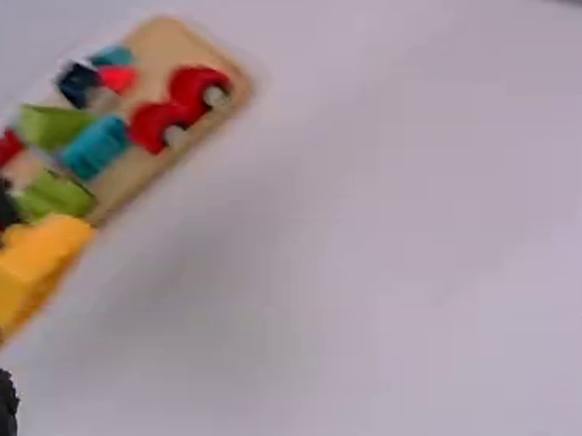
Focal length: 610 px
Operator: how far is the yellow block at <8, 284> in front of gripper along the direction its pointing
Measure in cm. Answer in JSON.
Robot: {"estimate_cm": 9.1}
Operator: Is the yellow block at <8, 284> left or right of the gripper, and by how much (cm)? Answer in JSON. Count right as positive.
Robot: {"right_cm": -9.7}
